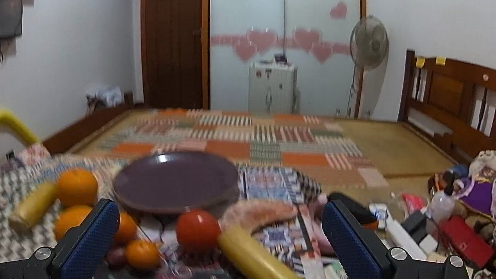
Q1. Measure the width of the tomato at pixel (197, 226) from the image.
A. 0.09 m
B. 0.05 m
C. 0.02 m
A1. B

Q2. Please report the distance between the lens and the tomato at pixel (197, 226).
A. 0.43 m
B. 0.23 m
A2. B

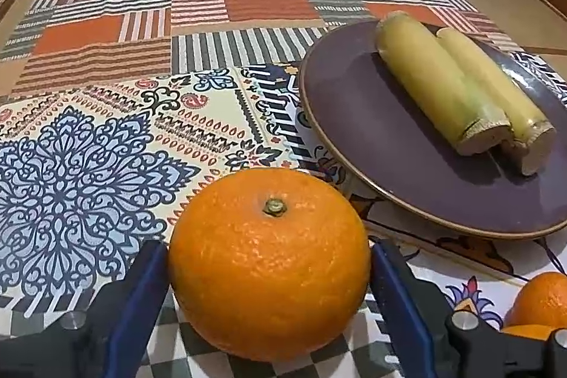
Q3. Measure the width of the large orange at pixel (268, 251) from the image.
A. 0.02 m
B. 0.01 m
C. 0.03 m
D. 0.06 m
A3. D

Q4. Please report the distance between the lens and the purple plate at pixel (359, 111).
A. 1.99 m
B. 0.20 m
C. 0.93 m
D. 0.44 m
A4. B

